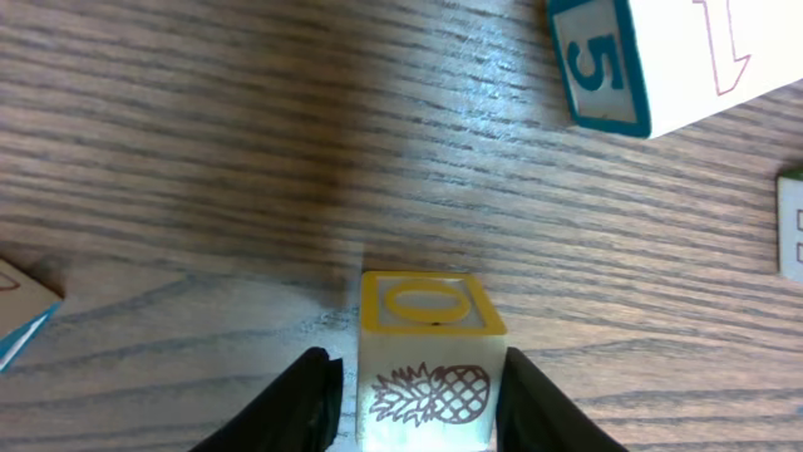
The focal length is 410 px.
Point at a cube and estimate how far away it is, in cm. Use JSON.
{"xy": [433, 330], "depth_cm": 8.2}
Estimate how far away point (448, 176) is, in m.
0.102
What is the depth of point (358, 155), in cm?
9.9
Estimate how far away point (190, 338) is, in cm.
11.1
